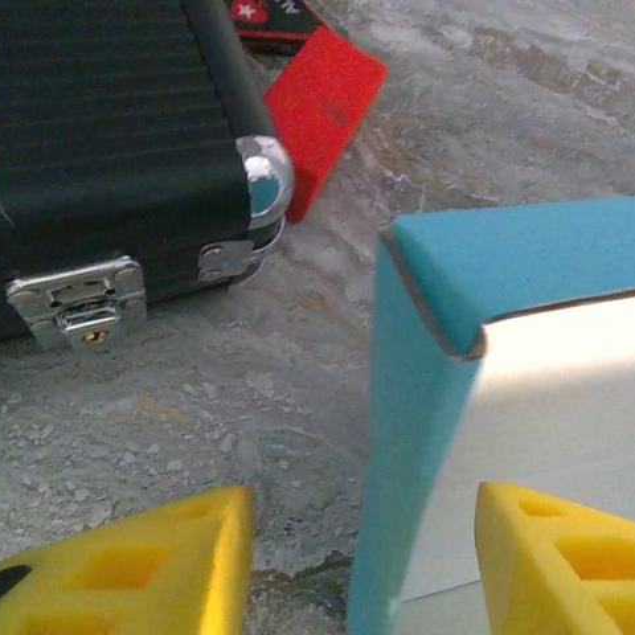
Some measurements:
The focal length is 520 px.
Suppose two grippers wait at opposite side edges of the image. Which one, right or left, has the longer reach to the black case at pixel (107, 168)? Right
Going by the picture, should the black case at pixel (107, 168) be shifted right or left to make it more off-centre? Left
